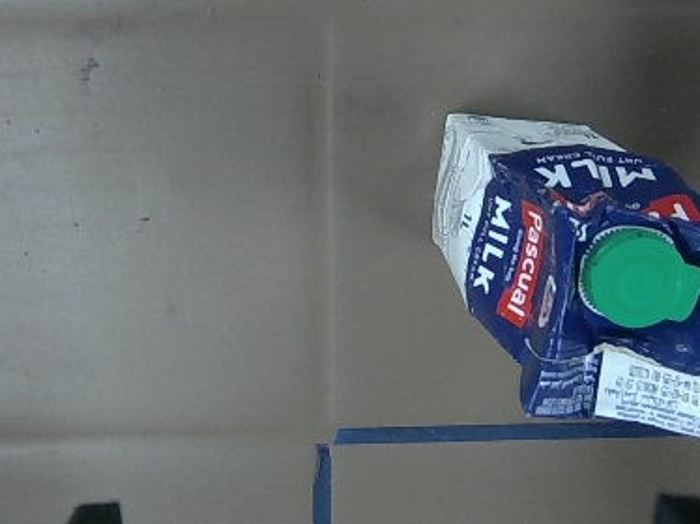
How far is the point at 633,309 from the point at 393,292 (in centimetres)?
20.2

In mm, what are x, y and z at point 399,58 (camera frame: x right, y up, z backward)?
(25, 102, -431)

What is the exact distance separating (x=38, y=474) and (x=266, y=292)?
6.59 inches

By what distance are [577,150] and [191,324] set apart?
0.753ft

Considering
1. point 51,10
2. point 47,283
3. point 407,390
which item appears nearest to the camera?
point 51,10

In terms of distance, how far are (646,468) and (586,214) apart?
0.919 ft

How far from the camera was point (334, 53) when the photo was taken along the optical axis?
42.8 cm

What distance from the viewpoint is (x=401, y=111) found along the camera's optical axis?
0.439 metres

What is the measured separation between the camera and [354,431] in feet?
1.613

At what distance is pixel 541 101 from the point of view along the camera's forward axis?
0.442m

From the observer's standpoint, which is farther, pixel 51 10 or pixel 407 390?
pixel 407 390

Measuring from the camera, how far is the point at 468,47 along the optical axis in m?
0.432

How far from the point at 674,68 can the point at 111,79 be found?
28.4 cm

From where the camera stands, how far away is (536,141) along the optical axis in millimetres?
384

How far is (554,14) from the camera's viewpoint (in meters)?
0.429

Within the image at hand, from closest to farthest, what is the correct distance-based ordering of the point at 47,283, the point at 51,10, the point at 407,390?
the point at 51,10 → the point at 47,283 → the point at 407,390

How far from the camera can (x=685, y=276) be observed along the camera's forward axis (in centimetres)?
27.5

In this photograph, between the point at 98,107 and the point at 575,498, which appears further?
the point at 575,498

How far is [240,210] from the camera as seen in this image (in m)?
0.450

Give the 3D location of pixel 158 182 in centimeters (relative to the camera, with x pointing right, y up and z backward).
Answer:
(-9.9, 4.1, -44.2)

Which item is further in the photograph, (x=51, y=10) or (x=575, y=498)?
(x=575, y=498)

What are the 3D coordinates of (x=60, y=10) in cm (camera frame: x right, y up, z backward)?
(-14.1, 12.3, -41.4)

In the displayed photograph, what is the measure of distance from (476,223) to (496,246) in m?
0.020
